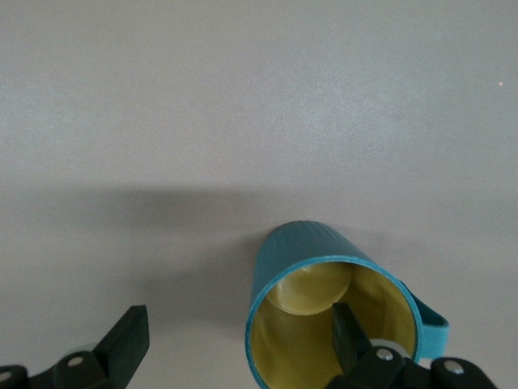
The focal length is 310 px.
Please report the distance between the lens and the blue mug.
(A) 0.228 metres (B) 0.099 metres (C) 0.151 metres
(A)
